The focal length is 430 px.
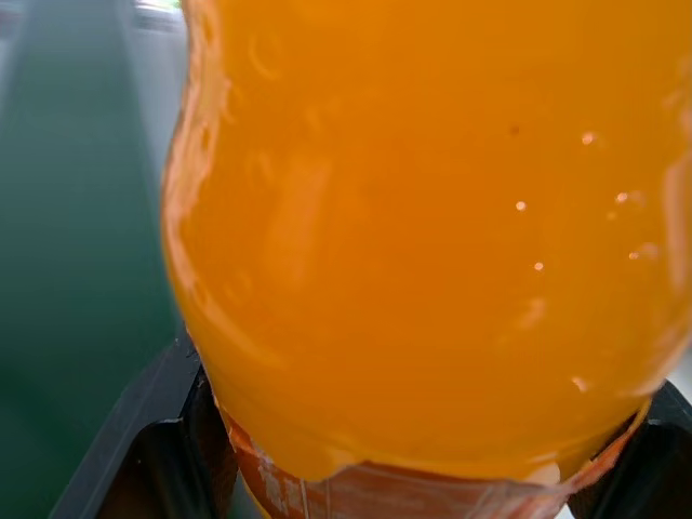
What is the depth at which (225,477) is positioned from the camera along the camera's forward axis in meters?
0.074

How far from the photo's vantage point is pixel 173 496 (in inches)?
2.62

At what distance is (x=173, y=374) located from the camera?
66mm

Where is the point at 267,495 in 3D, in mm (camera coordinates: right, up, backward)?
(-12, -37, -67)

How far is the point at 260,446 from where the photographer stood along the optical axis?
6.1cm

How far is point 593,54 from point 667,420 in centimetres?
5.0

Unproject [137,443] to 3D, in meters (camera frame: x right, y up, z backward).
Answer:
(-0.029, -0.026, -0.059)

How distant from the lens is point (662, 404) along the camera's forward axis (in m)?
0.062

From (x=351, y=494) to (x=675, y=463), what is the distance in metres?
0.046

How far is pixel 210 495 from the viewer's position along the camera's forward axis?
0.071 meters

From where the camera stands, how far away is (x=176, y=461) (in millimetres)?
64

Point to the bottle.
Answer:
[433, 216]

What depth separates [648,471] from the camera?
0.062m
